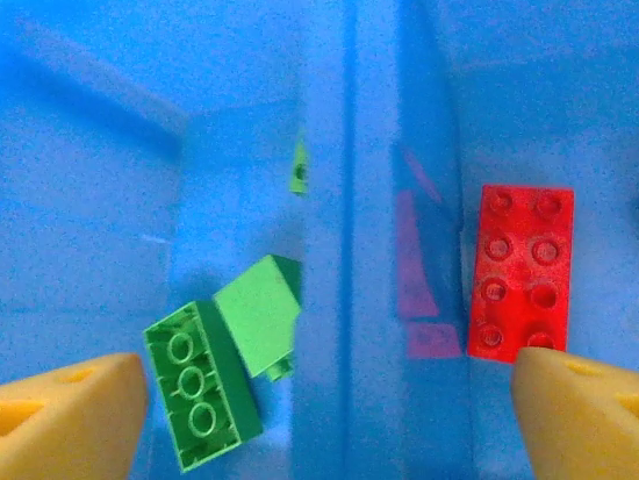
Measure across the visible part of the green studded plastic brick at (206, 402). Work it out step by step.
Actual size ~ 6.3 cm
Edge pixels: (176, 311), (223, 452)
Apparent size = sqrt((223 - 176)**2 + (452 - 311)**2) = 149 px
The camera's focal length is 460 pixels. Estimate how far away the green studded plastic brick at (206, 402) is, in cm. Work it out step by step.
Distance = focal length * actual size / apparent size = 460 * 6.3 / 149 = 19.4 cm
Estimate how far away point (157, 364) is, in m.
0.20
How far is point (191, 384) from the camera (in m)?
0.20
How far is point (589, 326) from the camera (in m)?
0.17
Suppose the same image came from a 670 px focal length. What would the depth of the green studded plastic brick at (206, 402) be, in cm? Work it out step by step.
Distance = focal length * actual size / apparent size = 670 * 6.3 / 149 = 28.3 cm
